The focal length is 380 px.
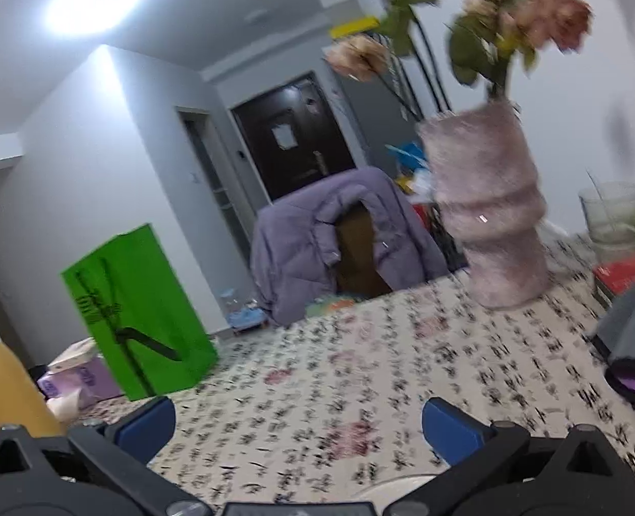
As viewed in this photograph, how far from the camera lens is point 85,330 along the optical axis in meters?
3.278

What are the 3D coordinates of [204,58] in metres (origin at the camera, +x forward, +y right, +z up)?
(4.029, -1.321, 2.483)

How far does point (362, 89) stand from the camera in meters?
2.844

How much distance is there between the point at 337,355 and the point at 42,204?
3.712 m

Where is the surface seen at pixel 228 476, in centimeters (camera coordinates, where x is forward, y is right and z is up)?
(33.6, -9.1, -22.3)

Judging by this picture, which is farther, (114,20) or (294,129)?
(294,129)

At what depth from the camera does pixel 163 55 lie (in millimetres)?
3392

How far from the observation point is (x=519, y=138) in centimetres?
37.9

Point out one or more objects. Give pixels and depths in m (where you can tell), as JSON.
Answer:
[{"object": "glass", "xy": [612, 213]}, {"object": "white plate", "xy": [393, 486], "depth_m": 0.193}]

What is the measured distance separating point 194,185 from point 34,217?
67.81 inches

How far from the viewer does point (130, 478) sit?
0.188 ft

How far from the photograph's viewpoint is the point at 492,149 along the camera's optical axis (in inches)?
14.78

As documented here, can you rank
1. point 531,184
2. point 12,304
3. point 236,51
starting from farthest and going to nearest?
point 236,51 → point 12,304 → point 531,184

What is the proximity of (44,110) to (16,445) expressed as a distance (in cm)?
392.9

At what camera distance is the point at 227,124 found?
15.400 ft

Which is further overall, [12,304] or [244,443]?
[12,304]

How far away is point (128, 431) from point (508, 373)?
343 mm

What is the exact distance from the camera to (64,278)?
0.572 metres
